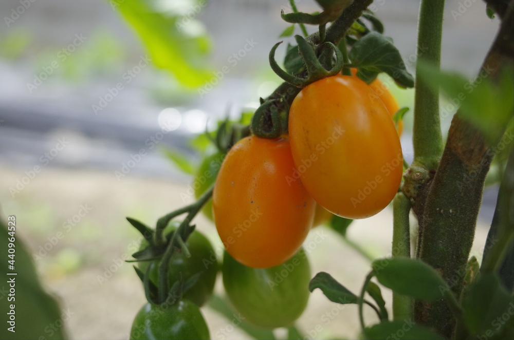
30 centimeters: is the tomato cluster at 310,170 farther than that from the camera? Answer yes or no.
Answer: No.
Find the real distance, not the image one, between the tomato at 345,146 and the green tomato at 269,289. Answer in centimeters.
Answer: 8.1 centimeters.
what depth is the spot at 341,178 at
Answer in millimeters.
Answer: 169 millimeters.
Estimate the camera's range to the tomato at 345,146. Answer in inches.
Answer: 6.6 inches.
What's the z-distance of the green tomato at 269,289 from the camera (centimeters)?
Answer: 23.0 centimeters.
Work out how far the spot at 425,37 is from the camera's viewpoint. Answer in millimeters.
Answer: 188 millimeters.
